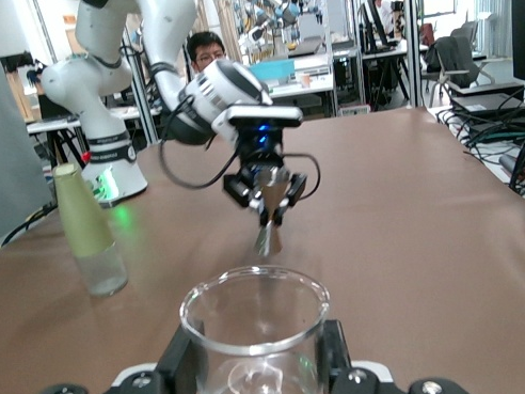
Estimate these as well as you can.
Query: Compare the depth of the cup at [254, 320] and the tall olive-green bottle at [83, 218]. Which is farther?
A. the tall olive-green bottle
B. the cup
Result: A
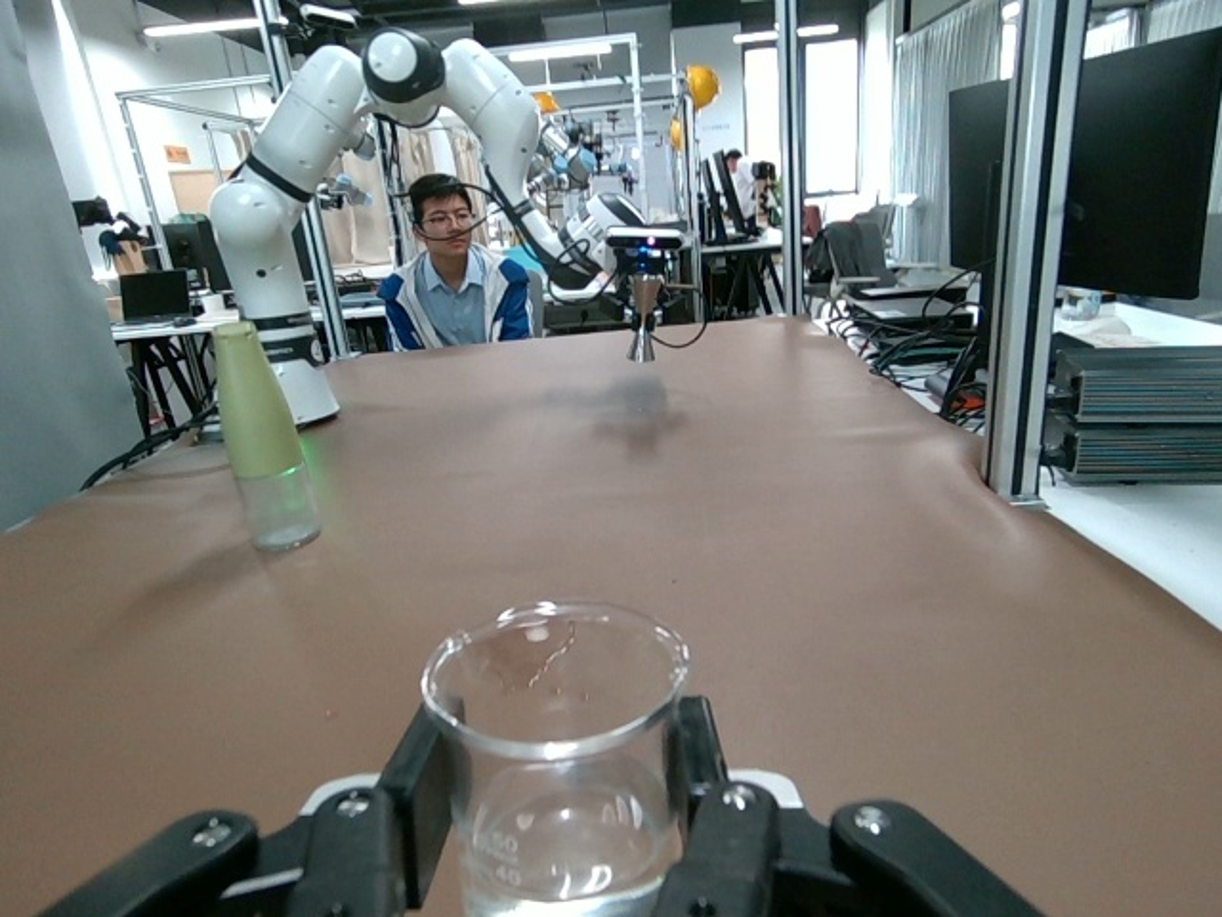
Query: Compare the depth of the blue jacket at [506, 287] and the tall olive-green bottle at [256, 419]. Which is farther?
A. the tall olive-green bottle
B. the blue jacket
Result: B
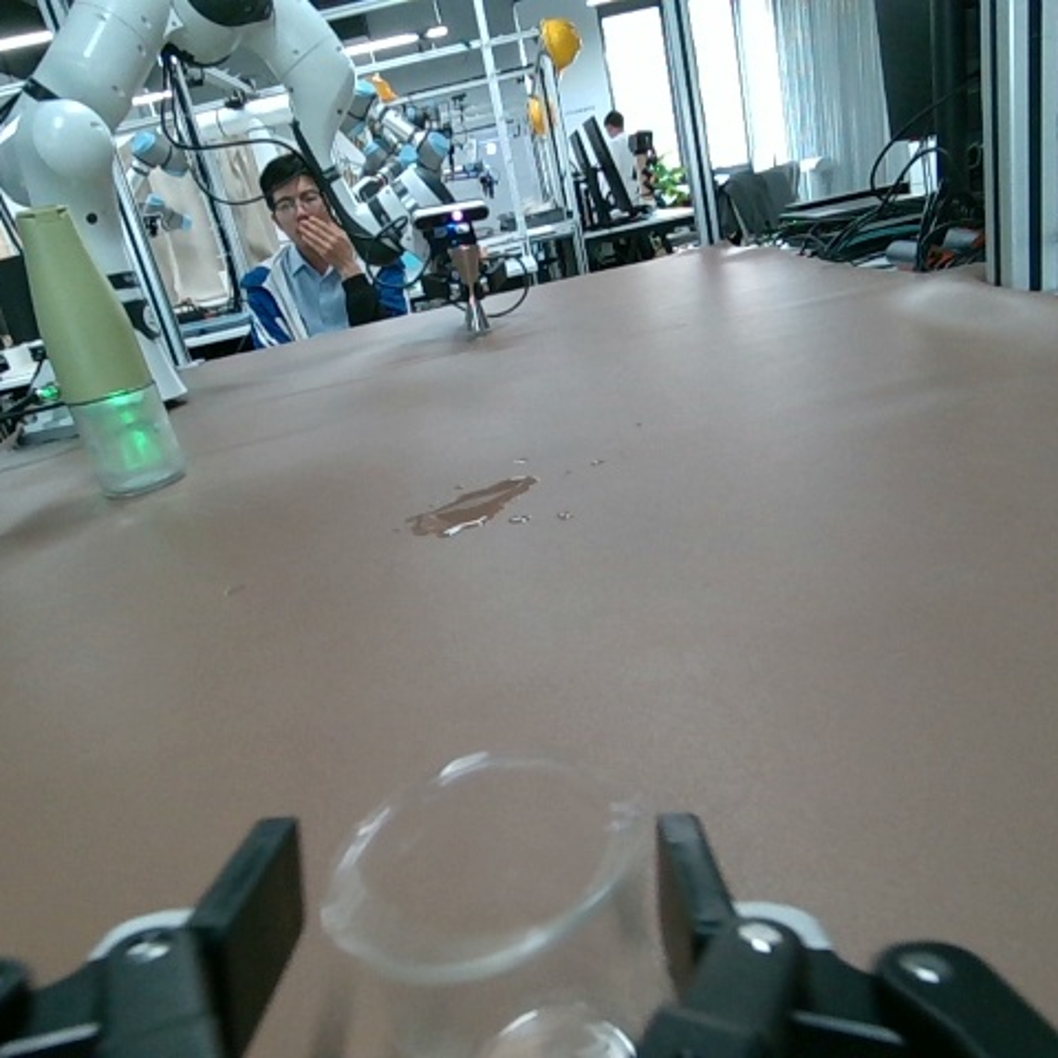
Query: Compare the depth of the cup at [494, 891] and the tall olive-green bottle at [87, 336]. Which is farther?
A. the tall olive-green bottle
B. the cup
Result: A
